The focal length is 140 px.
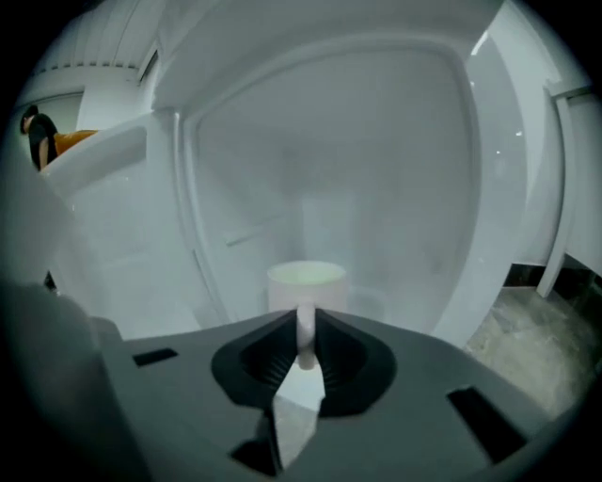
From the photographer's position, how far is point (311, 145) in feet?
0.701

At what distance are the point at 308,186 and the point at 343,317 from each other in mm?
210

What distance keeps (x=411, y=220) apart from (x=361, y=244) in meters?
0.087

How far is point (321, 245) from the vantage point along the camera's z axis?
262 millimetres

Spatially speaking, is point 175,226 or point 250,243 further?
point 250,243

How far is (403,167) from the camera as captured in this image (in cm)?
16.6

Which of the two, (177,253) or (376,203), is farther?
(376,203)

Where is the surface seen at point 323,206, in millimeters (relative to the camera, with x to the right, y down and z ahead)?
(33, -56, 240)

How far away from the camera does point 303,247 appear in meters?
0.280

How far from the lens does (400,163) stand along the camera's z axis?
6.52 inches

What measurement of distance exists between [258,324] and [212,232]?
0.432ft

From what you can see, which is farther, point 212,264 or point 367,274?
point 367,274

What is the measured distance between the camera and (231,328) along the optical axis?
70mm

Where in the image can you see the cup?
(306, 280)

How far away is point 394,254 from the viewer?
0.207 m

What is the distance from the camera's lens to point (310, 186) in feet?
0.782

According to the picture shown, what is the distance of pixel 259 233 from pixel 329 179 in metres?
0.146

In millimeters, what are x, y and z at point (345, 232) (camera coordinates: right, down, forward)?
(71, -11, 236)
